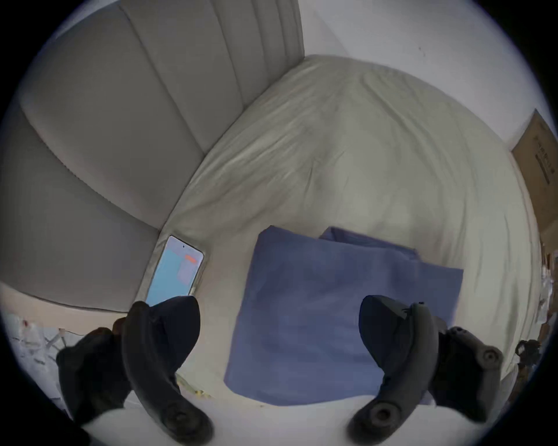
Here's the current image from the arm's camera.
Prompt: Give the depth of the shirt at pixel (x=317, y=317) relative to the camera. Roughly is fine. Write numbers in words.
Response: fifteen centimetres

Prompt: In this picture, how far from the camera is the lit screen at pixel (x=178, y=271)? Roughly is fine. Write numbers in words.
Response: nineteen centimetres

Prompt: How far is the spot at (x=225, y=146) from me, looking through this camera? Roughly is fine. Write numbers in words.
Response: twenty-seven centimetres

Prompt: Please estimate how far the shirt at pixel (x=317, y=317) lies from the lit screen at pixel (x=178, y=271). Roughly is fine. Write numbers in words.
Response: eighteen centimetres

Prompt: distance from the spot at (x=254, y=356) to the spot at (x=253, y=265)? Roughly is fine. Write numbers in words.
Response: ten centimetres

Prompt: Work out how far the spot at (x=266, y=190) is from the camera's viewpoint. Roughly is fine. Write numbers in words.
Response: twenty-two centimetres

